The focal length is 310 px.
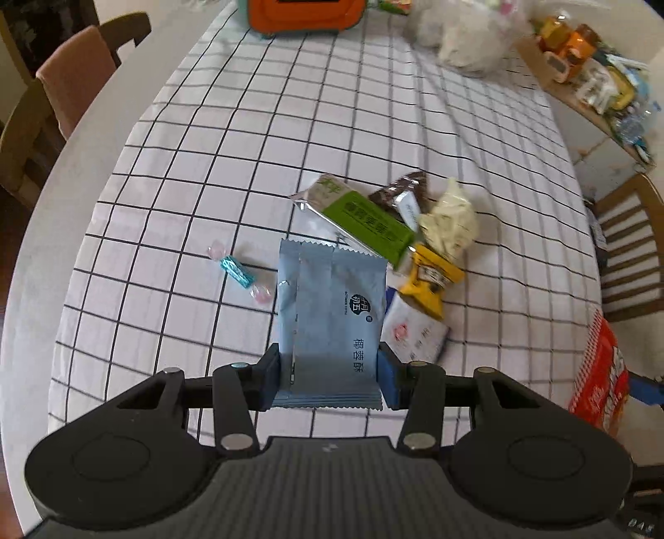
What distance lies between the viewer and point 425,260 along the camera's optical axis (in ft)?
0.911

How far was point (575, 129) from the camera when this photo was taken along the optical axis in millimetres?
543

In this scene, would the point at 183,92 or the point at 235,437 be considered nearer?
the point at 235,437

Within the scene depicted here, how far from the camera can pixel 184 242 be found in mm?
264

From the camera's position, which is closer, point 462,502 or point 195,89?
point 462,502

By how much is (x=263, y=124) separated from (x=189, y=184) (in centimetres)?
10.9

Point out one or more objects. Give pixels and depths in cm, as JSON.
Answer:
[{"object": "dark brown wrapper", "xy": [401, 188], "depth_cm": 28.2}, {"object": "grey-blue packet", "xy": [332, 315], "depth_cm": 13.9}, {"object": "yellow packet", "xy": [432, 277], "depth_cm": 27.0}, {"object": "teal wrapped candy", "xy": [237, 271], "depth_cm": 25.7}, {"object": "white packet", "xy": [415, 336], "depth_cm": 25.7}, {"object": "pale crumpled bag", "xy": [448, 219], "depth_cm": 26.3}]

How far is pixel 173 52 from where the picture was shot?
33.8 centimetres

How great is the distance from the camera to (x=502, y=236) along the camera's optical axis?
0.326 meters

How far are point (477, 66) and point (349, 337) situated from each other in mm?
540

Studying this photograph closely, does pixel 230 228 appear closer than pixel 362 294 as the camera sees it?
No

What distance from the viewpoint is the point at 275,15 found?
322 millimetres

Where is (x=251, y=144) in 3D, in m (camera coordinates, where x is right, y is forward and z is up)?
(-0.082, 0.306, 0.143)

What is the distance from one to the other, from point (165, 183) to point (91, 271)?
0.383 feet

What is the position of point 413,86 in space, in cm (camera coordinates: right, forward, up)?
(12.4, 38.0, 27.7)

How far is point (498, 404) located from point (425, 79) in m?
0.473

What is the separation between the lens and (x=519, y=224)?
34.1 centimetres

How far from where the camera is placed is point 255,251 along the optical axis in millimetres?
273
